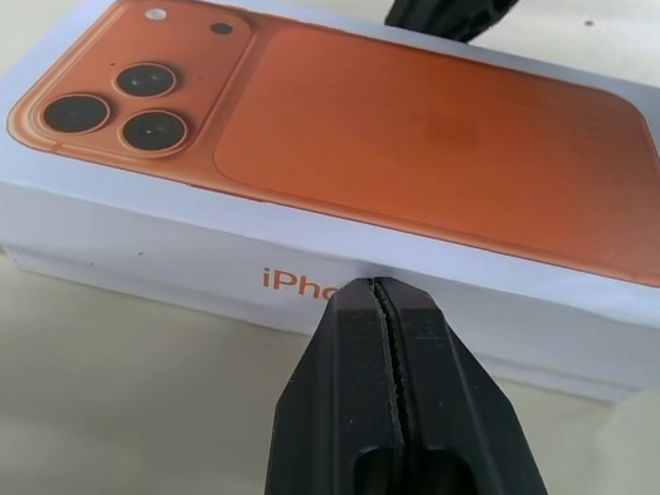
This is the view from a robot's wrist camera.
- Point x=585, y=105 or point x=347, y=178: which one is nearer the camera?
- In the comparison between point x=585, y=105 and point x=347, y=178, the closer to the camera is point x=347, y=178.
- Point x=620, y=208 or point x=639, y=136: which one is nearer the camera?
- In the comparison between point x=620, y=208 and point x=639, y=136, the closer to the camera is point x=620, y=208.
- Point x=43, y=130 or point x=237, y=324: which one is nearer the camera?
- In the comparison between point x=43, y=130 and point x=237, y=324, the closer to the camera is point x=43, y=130.
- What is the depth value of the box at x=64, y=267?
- The distance from the camera to the box at x=64, y=267 is 12.9 cm.
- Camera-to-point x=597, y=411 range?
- Looking through the camera, point x=597, y=411 is about 13.2 cm away.
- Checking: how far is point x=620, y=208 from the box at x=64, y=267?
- Between point x=620, y=208 and the box at x=64, y=267, the distance is 13.7 cm.
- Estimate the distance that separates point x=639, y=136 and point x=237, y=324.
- The vector from point x=639, y=136 to point x=237, y=324 has a length of 11.8 cm.
